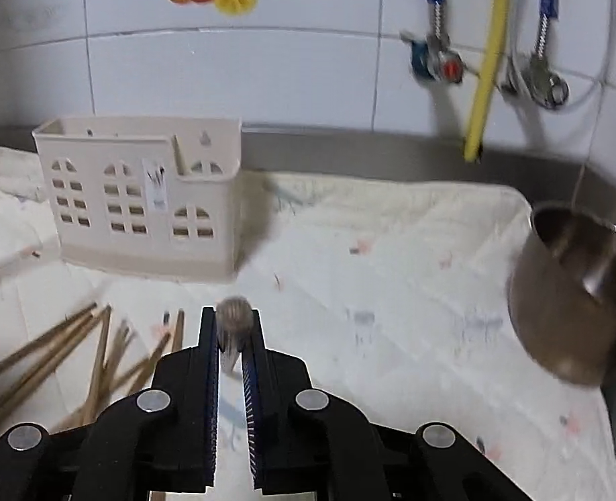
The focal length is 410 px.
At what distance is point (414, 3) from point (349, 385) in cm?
37.9

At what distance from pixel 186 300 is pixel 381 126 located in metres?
0.287

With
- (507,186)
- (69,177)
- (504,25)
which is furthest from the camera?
(507,186)

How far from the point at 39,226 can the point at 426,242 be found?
45.7cm

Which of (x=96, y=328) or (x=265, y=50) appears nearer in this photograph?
(x=96, y=328)

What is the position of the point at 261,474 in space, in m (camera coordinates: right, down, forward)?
(-0.007, 0.041, 0.068)

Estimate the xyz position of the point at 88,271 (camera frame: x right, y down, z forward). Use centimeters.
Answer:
(-21.9, 2.4, 37.6)

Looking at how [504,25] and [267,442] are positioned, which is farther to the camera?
[504,25]

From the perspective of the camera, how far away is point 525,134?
0.462 metres

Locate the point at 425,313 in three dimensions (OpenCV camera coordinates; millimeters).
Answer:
(111, 59, 374)

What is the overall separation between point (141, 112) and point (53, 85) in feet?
0.410

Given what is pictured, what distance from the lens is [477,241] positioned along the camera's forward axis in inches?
18.34

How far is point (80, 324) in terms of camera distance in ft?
1.020

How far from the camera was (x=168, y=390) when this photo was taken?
0.081 meters

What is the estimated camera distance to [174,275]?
382 millimetres

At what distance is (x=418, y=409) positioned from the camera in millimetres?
283

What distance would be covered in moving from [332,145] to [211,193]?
0.167 metres

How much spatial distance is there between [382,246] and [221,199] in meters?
0.197

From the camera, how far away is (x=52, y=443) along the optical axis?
0.190 ft

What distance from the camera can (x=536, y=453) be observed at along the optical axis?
24.6 centimetres

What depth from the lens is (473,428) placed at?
0.268 meters

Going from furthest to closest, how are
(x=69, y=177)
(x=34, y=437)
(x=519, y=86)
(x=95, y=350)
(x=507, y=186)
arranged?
(x=507, y=186), (x=519, y=86), (x=69, y=177), (x=95, y=350), (x=34, y=437)

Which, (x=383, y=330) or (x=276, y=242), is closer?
(x=383, y=330)
